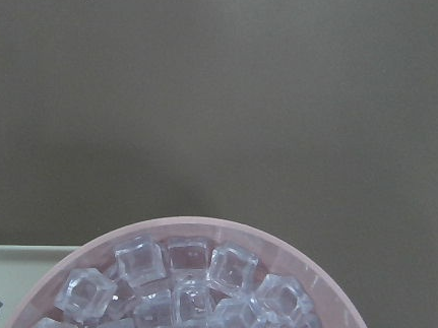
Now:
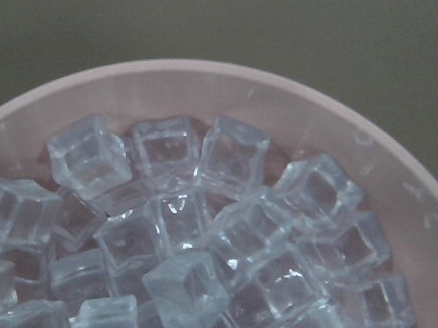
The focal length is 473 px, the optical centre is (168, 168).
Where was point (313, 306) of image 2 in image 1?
out of view
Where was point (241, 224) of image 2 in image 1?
[232, 314]
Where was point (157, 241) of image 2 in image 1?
[174, 319]
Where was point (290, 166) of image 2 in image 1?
[268, 276]
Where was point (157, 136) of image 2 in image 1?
[183, 245]
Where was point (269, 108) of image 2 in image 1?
[262, 246]
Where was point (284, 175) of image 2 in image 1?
[264, 281]
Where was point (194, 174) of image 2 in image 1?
[206, 276]
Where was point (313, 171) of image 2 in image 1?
[285, 287]
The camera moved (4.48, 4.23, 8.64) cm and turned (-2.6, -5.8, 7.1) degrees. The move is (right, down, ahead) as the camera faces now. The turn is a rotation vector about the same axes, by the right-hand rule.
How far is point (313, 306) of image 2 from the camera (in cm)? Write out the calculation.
Same point in image 1: out of view, so can't triangulate
Estimated depth ≈ 17.6 cm
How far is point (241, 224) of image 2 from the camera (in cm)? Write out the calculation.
Same point in image 1: (232, 314)
Lens distortion: small
With the camera's turn undone = (232, 314) rotated by (2.6, 5.8, -7.1) degrees = (297, 282)
Disparity in y = 282 − 224 = 58 px
Pixels from centre = 282 − 168 = 114 px
Depth = (focal length × move down − pixels from centre × move ahead) ÷ disparity = (473 × 4.23 − 114 × 8.64) ÷ 58 = (2000.79 − 984.96) ÷ 58 = 1015.83 ÷ 58 = 17.5 cm
